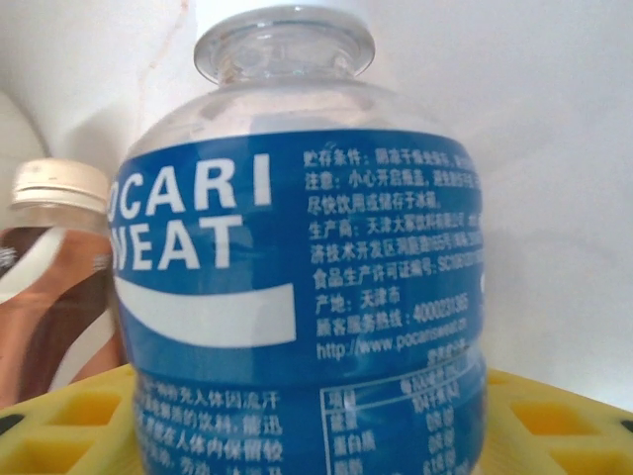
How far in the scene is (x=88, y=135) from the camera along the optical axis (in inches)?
6.80

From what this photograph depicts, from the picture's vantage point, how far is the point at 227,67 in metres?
0.08

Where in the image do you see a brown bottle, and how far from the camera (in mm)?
[49, 297], 128 mm

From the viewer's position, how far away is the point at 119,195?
0.07m

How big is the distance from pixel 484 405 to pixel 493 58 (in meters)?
0.10

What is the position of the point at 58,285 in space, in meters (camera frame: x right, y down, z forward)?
(-0.087, 0.016, 0.131)

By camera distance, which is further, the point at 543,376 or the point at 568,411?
the point at 543,376

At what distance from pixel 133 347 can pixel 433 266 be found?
0.05m

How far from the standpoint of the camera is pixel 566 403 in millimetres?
69

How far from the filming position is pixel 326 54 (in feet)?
0.26

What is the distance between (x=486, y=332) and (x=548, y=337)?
1.6cm

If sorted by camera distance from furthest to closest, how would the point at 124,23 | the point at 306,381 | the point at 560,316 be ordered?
the point at 124,23, the point at 560,316, the point at 306,381

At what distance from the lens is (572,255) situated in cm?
10.6

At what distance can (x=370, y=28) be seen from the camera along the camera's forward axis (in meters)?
0.13

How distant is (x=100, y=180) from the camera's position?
154 millimetres

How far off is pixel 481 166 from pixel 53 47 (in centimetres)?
20.0

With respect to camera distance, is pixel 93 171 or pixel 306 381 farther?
pixel 93 171

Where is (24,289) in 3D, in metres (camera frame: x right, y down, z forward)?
(-0.094, 0.017, 0.125)
